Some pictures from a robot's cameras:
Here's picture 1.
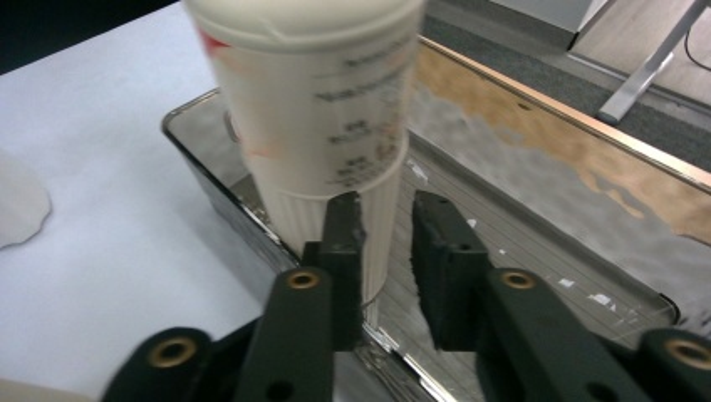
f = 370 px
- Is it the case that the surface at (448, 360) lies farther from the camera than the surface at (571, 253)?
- no
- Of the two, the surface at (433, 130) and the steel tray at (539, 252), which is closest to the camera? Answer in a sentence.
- Of the surface at (433, 130) and the steel tray at (539, 252), nearest the camera position is the steel tray at (539, 252).
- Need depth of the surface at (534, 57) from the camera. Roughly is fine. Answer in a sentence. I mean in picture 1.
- The estimated depth of the surface at (534, 57) from the camera is 1385 mm.
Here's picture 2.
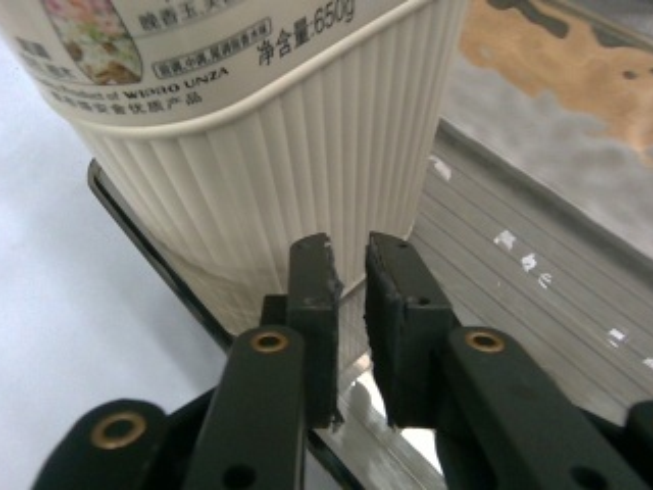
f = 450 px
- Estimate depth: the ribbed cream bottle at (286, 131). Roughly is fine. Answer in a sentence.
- The ribbed cream bottle at (286, 131) lies at roughly 86 mm from the camera.
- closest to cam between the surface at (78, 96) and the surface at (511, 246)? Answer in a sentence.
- Of the surface at (511, 246) and the surface at (78, 96), the one nearer the lens is the surface at (78, 96).
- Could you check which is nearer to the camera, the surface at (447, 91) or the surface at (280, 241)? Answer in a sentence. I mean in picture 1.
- In the depth comparison of the surface at (447, 91) and the surface at (280, 241), the closer one is the surface at (280, 241).
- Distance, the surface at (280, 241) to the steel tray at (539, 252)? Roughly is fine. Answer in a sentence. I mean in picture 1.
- distance from the surface at (280, 241) to the steel tray at (539, 252) is roughly 165 mm
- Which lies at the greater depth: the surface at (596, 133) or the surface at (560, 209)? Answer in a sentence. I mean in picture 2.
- Comparing the surface at (596, 133) with the surface at (560, 209), the object at greater depth is the surface at (560, 209).
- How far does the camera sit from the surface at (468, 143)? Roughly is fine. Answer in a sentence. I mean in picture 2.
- The distance from the camera to the surface at (468, 143) comes out to 217 mm.
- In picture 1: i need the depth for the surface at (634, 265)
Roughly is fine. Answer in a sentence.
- The surface at (634, 265) sits 210 mm from the camera.
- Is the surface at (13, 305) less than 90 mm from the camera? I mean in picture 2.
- no
